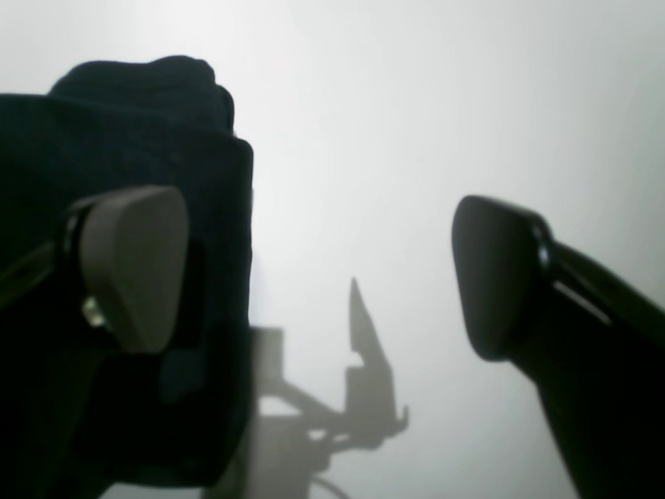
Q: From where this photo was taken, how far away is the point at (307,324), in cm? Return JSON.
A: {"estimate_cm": 23.6}
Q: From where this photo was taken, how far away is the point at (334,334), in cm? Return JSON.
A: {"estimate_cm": 24.1}
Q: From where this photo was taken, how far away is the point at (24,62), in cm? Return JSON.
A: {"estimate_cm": 19.9}
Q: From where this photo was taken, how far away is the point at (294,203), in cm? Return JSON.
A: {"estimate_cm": 23.7}
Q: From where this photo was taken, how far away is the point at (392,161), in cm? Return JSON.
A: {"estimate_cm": 25.9}
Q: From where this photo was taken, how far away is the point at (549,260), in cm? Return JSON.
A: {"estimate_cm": 6.6}
